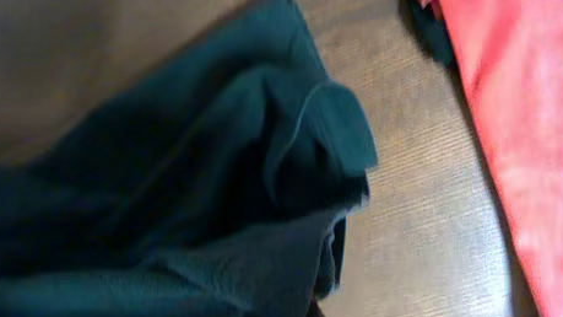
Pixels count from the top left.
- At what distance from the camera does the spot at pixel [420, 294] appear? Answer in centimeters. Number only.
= 24.7
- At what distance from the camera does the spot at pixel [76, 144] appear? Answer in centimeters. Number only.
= 29.4
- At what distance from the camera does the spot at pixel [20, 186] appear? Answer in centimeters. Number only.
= 30.2
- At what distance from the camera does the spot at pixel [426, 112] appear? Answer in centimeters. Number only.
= 23.7
